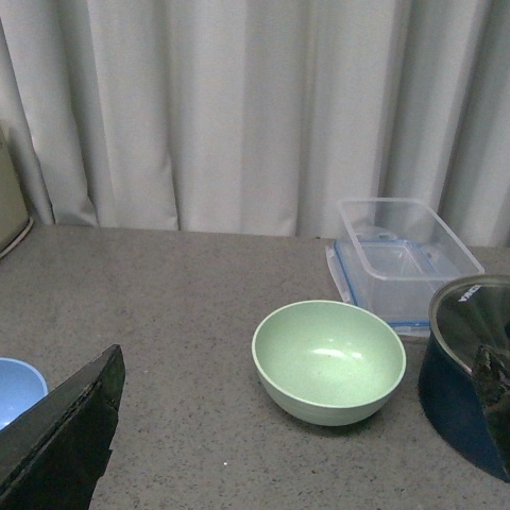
I'm aiming for the green bowl at [329, 358]: left or right from here?
Options: left | right
right
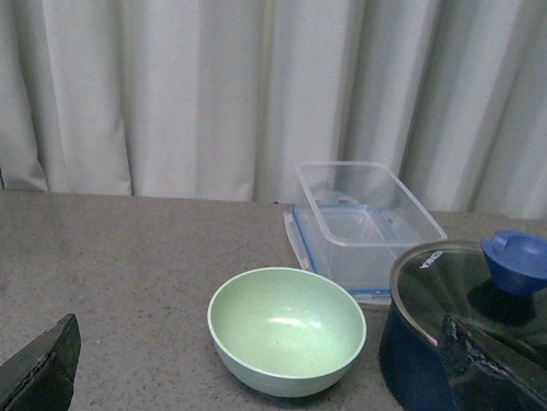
I'm aiming for the green bowl at [288, 330]: left or right from here?
Options: left | right
right
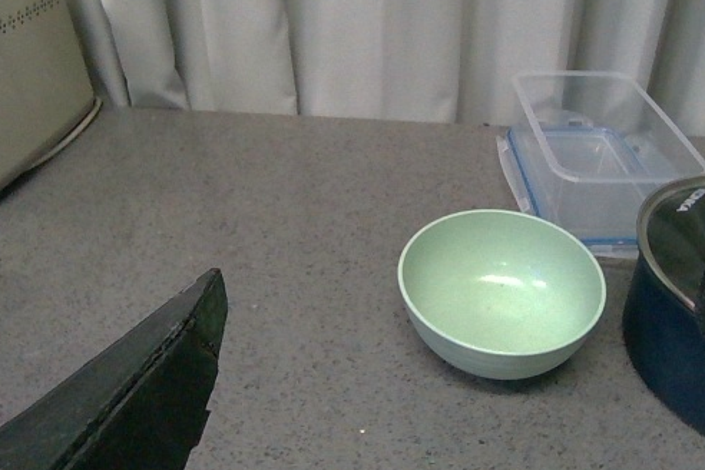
I'm aiming for the green bowl at [503, 290]: left or right from here?
Options: left | right
right
